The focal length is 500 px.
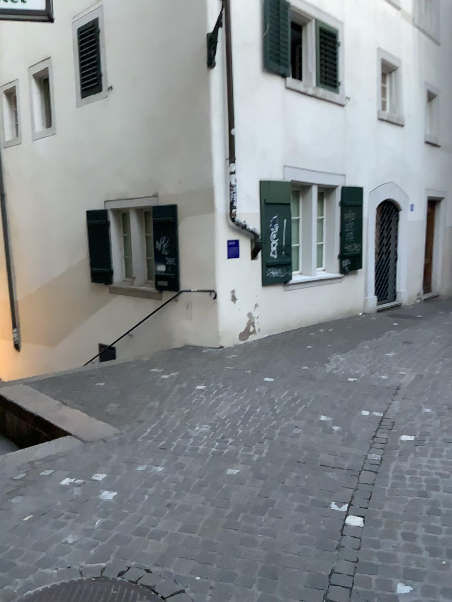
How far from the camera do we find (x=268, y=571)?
2.32 meters

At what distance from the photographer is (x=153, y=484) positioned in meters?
3.22

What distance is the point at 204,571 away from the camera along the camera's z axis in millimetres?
2305

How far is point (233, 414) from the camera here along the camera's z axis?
459 cm

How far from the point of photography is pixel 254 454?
371cm

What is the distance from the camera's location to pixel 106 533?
261cm

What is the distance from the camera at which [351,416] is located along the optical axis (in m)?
4.53

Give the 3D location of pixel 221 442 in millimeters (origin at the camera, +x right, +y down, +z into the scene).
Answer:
(-29, 1160, 3938)

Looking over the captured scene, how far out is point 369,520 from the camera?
2.80m

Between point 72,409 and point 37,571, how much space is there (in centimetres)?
266

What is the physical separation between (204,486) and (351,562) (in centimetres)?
107

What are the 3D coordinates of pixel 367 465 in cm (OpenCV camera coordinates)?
(100, 120, 352)

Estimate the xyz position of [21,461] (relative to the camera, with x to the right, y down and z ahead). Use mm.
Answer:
(-1516, 1240, 3732)

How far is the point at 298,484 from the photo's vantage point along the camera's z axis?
10.6 ft
